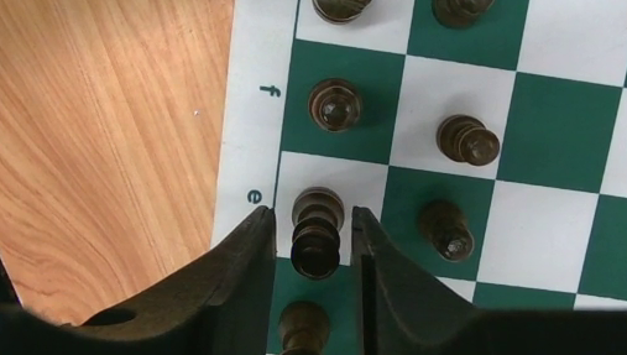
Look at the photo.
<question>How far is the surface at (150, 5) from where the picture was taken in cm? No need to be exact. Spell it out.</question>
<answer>Seventeen centimetres</answer>
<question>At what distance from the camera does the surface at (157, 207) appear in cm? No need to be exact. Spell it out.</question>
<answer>Nineteen centimetres</answer>
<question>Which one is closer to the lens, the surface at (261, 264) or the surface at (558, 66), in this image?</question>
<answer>The surface at (261, 264)</answer>
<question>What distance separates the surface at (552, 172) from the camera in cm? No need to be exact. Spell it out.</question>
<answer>Eighteen centimetres</answer>
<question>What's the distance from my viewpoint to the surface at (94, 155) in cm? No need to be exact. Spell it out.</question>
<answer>Eighteen centimetres</answer>
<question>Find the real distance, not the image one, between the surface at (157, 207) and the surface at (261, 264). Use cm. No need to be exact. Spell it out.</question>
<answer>Eight centimetres</answer>
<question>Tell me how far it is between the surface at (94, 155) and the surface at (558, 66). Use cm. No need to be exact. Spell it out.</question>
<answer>Sixteen centimetres</answer>
